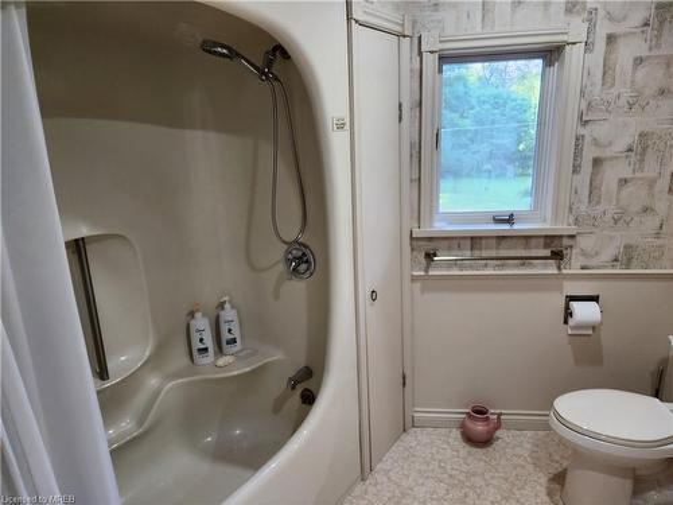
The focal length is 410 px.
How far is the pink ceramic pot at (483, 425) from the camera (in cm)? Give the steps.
Edges: (487, 407), (471, 443)
True span ~ 19.5 cm
Span in the image = sqrt((487 - 471)**2 + (443 - 407)**2) = 39 px
Distance from the camera = focal length * true span / span in the image = 410 * 19.5 / 39 = 205.0 cm
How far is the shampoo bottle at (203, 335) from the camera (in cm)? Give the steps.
Edges: (197, 306), (204, 365)
True span ~ 27.3 cm
Span in the image = sqrt((204 - 197)**2 + (365 - 306)**2) = 59 px
Distance from the camera = focal length * true span / span in the image = 410 * 27.3 / 59 = 189.7 cm
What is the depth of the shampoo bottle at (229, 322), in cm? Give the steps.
Edges: (226, 296), (231, 355)
True span ~ 28.2 cm
Span in the image = sqrt((231 - 226)**2 + (355 - 296)**2) = 59 px
Distance from the camera = focal length * true span / span in the image = 410 * 28.2 / 59 = 196.0 cm
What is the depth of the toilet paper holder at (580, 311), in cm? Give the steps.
Edges: (563, 311), (601, 311)
True span ~ 17.8 cm
Span in the image = 601 - 563 = 38 px
Distance from the camera = focal length * true span / span in the image = 410 * 17.8 / 38 = 192.1 cm
